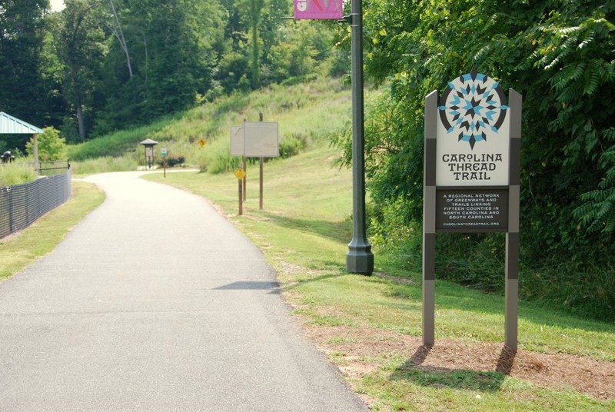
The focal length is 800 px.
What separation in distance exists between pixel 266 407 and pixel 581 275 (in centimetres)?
865

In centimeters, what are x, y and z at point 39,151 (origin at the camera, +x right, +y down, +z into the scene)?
(-1929, -390, 5766)

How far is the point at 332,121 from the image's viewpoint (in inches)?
2392

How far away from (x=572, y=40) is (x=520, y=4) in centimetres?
276

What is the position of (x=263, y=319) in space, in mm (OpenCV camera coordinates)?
(-489, 1255, 8859)

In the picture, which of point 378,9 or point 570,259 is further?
point 378,9

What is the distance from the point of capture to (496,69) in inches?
491

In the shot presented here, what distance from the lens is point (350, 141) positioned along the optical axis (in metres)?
24.5

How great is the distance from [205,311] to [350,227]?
56.6ft

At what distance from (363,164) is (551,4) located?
12.5 ft

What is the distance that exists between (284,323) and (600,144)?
5733 mm

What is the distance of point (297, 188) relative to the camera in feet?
132

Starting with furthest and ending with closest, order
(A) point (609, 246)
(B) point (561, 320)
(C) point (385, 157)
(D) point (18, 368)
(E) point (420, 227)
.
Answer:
(C) point (385, 157)
(E) point (420, 227)
(A) point (609, 246)
(B) point (561, 320)
(D) point (18, 368)

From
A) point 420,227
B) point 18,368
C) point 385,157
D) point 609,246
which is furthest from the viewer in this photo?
point 385,157

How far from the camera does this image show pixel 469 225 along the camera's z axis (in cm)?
753

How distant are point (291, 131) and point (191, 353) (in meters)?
52.7

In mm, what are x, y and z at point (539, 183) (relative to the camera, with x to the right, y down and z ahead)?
(4043, -396, 13969)

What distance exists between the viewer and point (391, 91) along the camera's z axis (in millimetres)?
18656

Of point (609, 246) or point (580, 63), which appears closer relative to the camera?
point (580, 63)

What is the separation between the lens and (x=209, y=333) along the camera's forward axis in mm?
8117

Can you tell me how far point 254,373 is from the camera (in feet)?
21.7

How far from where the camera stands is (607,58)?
1149 cm

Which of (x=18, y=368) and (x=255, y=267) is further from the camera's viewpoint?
(x=255, y=267)
